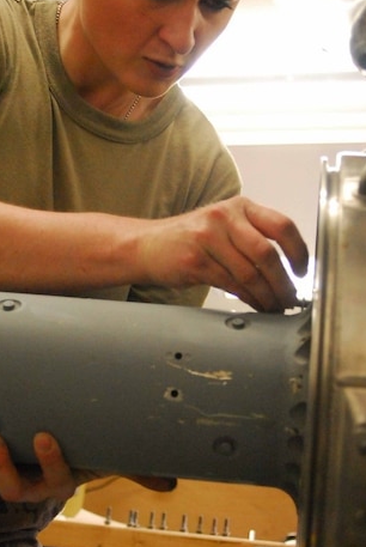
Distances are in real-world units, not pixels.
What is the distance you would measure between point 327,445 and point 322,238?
0.11 m

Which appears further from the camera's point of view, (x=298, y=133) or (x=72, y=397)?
(x=298, y=133)

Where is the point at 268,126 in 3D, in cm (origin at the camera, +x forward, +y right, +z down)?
(266, 27, -46)

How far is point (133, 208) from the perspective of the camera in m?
1.01

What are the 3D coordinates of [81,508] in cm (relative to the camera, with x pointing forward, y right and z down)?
(228, -28, 64)

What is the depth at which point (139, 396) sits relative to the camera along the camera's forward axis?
47 centimetres

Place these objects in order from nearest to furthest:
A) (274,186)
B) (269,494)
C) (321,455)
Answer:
(321,455)
(269,494)
(274,186)

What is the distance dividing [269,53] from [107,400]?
1.97 metres

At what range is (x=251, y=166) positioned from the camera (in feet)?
9.78

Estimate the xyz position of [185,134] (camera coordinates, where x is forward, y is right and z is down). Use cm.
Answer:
(107, 0, -18)

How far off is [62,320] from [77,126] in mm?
509

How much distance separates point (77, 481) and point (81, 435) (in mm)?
267

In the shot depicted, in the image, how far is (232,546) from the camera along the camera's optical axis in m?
1.63

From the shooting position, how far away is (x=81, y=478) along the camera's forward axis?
76 cm

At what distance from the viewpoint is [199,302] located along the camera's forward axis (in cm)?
102

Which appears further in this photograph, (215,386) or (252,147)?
(252,147)

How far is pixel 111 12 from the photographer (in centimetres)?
87

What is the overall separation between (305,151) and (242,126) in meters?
0.27

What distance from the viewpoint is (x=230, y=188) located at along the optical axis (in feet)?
3.61

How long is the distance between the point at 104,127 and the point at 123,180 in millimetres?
66

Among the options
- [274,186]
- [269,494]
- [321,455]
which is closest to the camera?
[321,455]

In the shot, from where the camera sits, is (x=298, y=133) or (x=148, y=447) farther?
(x=298, y=133)

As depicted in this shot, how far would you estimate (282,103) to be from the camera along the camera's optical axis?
8.28 ft
